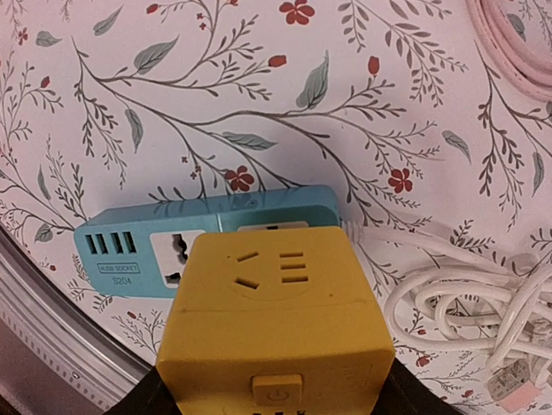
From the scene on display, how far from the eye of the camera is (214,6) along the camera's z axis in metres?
0.14

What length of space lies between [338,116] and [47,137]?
0.20 metres

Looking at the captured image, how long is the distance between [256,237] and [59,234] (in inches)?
7.53

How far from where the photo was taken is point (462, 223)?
0.511 ft

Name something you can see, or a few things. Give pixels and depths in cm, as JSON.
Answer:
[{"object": "blue strip", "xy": [141, 245], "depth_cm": 15.4}, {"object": "yellow cube", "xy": [277, 320], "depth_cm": 7.3}]

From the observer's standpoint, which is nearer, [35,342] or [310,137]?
[310,137]

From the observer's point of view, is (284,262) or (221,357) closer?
(221,357)

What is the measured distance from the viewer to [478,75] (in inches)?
5.07

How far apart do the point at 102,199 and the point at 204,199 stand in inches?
3.13

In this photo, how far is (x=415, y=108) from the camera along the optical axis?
0.462 ft

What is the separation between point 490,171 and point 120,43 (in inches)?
9.11

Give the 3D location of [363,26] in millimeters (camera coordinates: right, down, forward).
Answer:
(45, -92, 131)

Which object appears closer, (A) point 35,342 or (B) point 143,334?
(B) point 143,334

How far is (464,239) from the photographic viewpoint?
0.16m

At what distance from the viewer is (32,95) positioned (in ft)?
0.54

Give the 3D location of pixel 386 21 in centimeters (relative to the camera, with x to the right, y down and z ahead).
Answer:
(5.7, -9.5, 12.8)

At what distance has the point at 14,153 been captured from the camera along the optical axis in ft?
0.60

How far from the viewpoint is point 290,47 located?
0.14m
